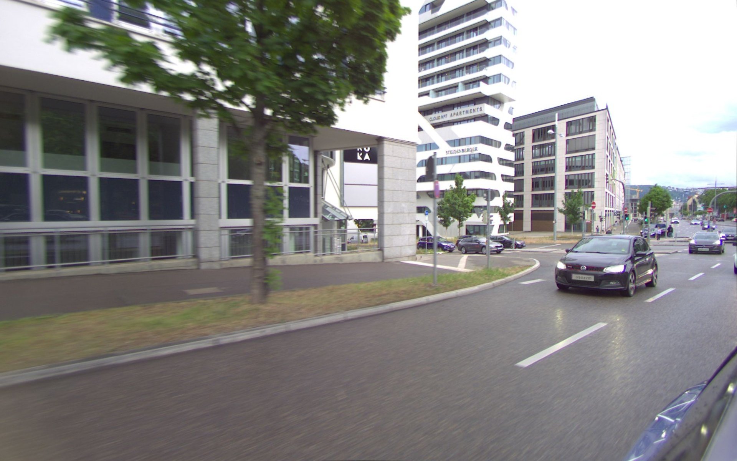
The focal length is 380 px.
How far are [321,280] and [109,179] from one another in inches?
273

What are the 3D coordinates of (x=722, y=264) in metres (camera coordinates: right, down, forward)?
(16.16, 1.65, 17.16)

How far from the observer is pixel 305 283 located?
9591 mm

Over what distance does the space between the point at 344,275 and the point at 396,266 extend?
11.0 feet

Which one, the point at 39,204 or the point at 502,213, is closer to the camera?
the point at 39,204

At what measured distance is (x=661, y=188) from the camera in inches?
2715

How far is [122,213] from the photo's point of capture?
1139 centimetres

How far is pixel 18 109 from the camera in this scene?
10.8 meters

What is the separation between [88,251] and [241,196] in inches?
209

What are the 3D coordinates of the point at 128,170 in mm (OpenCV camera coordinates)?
(-7087, -1615, 11499)

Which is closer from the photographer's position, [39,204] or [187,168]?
[39,204]

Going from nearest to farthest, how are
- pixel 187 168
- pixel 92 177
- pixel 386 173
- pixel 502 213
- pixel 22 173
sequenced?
pixel 22 173
pixel 92 177
pixel 187 168
pixel 386 173
pixel 502 213

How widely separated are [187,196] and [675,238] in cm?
5112

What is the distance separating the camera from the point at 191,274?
9.87 meters

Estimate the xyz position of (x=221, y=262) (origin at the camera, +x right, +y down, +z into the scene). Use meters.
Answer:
(-4.27, 1.06, 11.42)

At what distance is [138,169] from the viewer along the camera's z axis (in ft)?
38.2

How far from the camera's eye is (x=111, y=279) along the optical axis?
8702 mm

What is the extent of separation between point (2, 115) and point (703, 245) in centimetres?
3750

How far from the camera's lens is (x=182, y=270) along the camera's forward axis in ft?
34.4

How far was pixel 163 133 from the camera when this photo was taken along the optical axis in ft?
45.6

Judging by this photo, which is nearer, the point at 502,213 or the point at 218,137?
the point at 218,137

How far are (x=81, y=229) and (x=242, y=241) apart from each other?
332 inches

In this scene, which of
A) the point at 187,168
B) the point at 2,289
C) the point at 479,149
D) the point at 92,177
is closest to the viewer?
the point at 2,289
